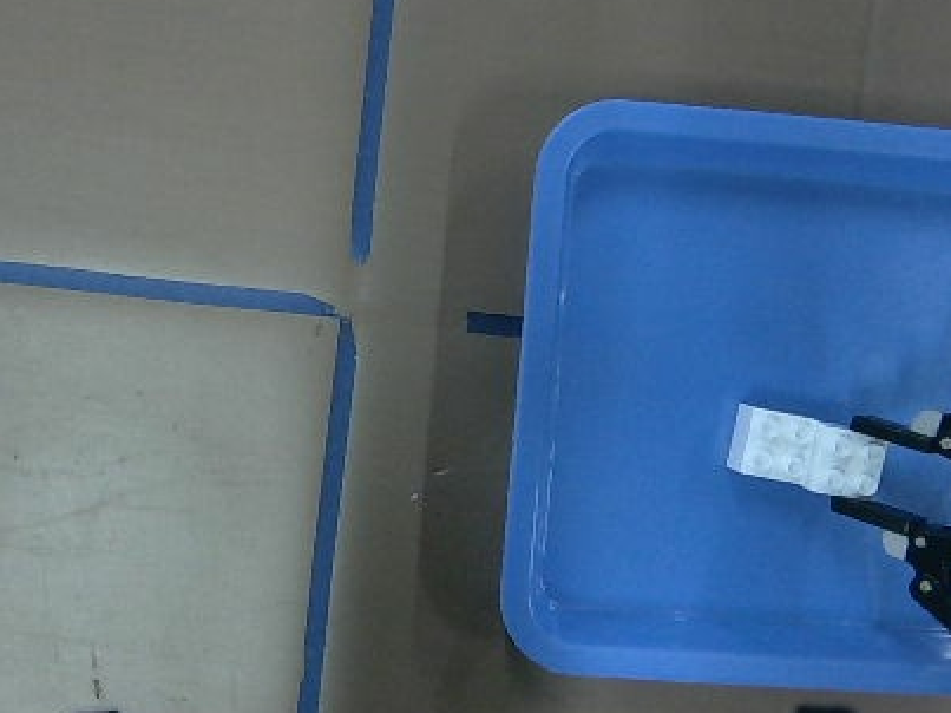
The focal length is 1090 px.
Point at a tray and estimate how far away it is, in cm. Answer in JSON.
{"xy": [831, 270], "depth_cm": 53.8}
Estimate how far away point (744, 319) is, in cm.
53.7
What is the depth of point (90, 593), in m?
0.528
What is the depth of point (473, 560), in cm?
53.7
